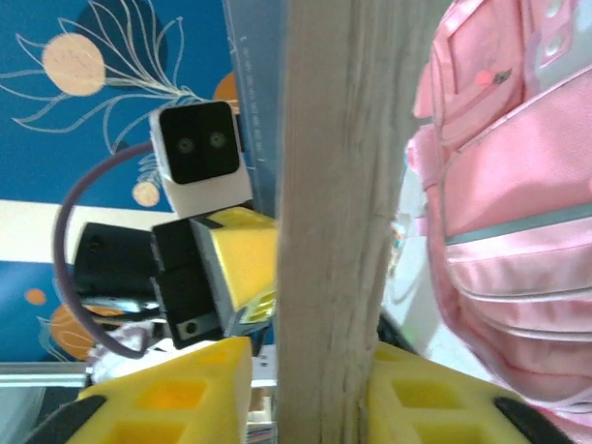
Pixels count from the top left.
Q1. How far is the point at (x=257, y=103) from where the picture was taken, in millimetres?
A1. The depth is 148 millimetres.

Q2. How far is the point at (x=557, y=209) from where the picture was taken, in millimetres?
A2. The depth is 255 millimetres.

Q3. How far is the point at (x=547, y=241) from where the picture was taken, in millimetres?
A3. The depth is 259 millimetres.

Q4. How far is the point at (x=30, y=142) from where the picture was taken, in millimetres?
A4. The depth is 666 millimetres.

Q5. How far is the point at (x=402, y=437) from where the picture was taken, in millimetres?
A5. The depth is 54 millimetres.

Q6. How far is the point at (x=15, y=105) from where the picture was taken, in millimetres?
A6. The depth is 646 millimetres.

